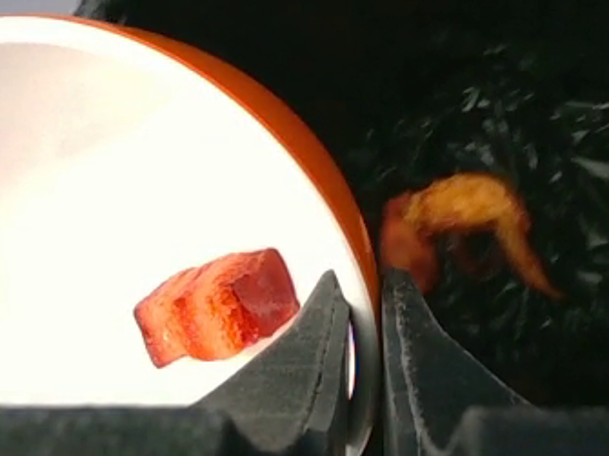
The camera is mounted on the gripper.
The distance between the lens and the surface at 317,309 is 4.6 in.
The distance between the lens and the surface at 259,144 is 4.5 in.
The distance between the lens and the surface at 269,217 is 6.6 in.
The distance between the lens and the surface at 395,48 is 15.3 in.
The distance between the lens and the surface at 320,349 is 3.9 in.
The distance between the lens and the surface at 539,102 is 16.0 in.
